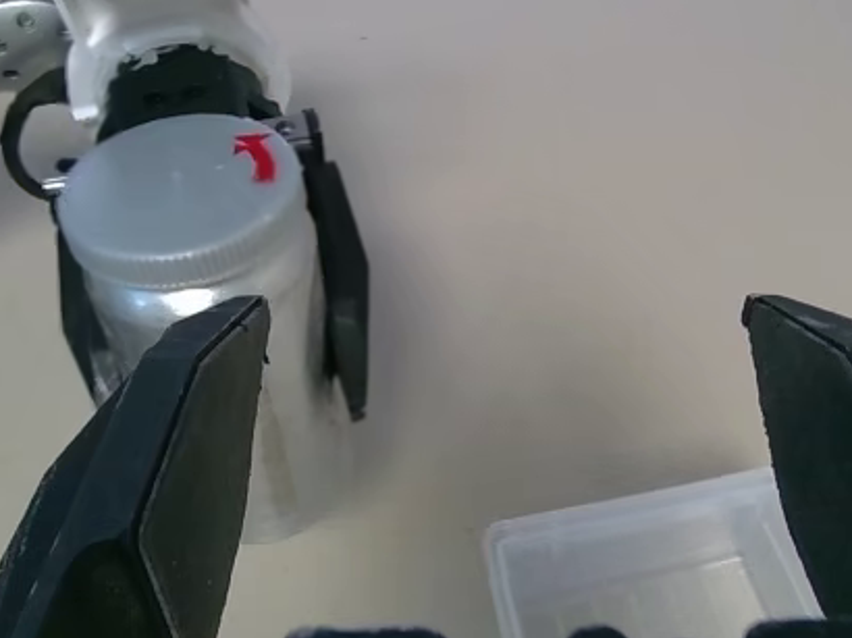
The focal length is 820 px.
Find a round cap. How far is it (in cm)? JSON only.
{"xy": [179, 204], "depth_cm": 16.7}
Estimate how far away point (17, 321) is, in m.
0.361
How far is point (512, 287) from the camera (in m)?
0.374
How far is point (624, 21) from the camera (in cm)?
54.2
